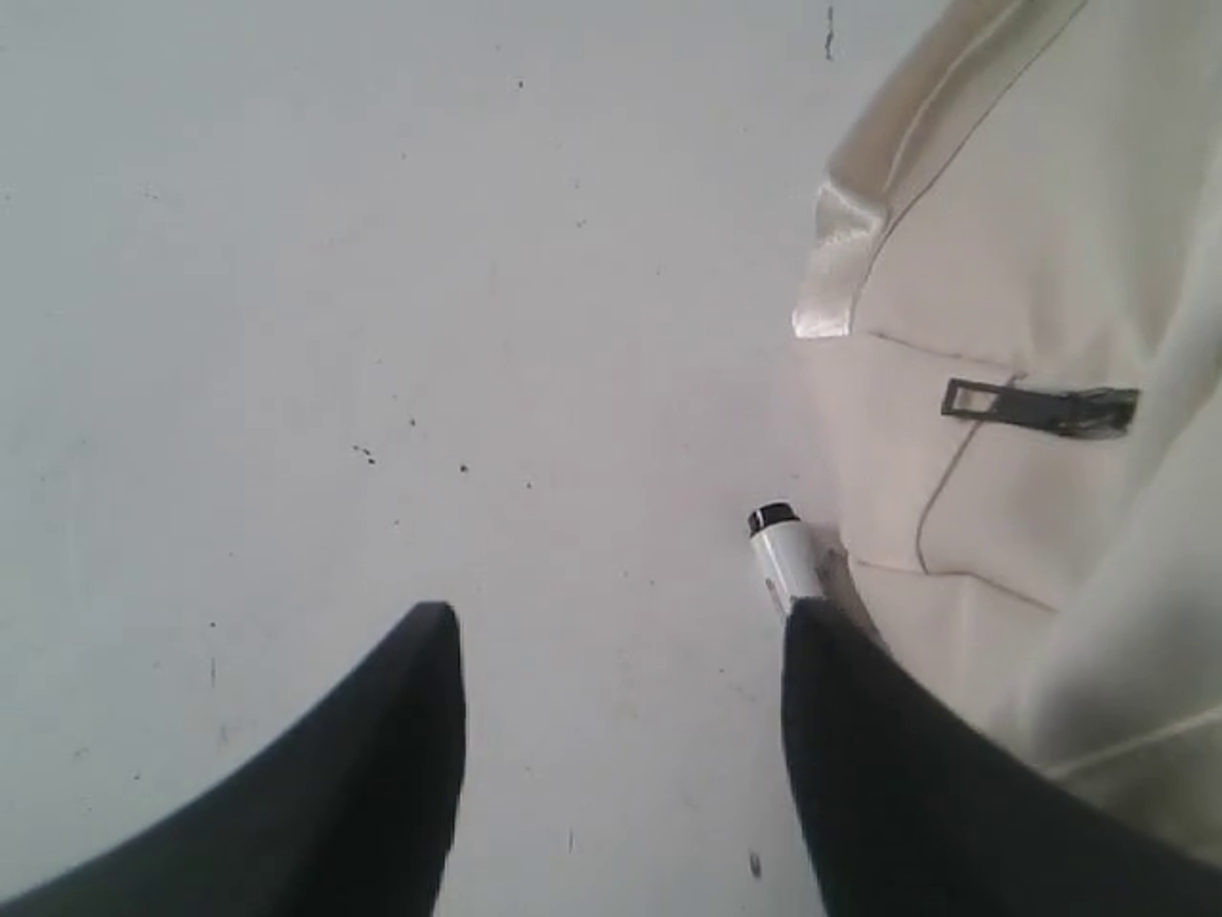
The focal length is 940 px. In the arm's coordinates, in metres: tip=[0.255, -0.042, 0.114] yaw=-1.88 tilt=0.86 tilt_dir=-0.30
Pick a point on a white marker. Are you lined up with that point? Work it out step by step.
White marker: at (778, 560)
Spot straight below the gripper: (619, 790)
Gap right in the picture ≈ 0.040 m
Gap up in the picture ≈ 0.052 m
Picture right, in the arm's axes = (cos(yaw), sin(yaw)) = (cos(-1.88), sin(-1.88)) = (-0.304, -0.953)
Picture up, in the arm's axes = (-sin(yaw), cos(yaw)) = (0.953, -0.304)
Move = gap right × picture right + gap up × picture up = 0.040 × (-0.304, -0.953) + 0.052 × (0.953, -0.304) = (0.037, -0.054) m
Target = tip + move = (0.255, -0.042) + (0.037, -0.054) = (0.292, -0.096) m
Distance to move = √(0.037² + (-0.054)²) = 0.065 m
Lined up (within 0.02 m)? 0.065 ≥ 0.02, so no
